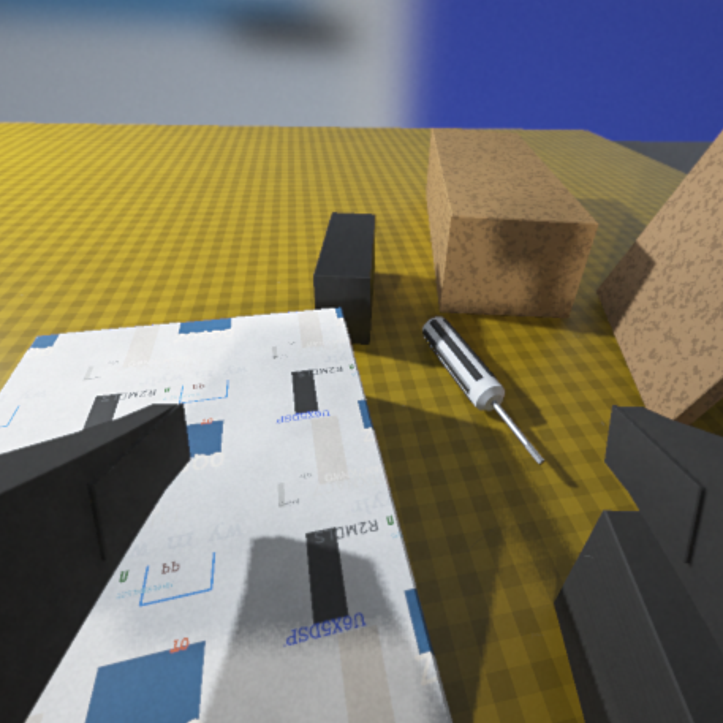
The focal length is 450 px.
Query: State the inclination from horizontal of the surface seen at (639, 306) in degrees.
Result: 71
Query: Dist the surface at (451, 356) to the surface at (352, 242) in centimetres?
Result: 9.2
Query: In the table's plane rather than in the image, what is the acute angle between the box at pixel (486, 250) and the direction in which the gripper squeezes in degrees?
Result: 90
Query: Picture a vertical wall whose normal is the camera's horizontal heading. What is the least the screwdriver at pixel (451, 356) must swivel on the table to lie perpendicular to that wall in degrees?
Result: 19
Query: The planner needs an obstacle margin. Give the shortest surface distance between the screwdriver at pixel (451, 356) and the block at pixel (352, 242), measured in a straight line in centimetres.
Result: 3.0
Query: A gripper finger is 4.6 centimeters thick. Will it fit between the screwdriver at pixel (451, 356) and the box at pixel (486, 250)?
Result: No
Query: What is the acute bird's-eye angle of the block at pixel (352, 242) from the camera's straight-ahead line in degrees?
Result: 3
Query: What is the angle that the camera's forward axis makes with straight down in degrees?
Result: 50
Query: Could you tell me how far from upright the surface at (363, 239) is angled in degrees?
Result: 90
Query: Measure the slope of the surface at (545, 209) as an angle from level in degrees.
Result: 0
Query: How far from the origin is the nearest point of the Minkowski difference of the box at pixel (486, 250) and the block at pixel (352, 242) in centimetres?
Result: 4.4
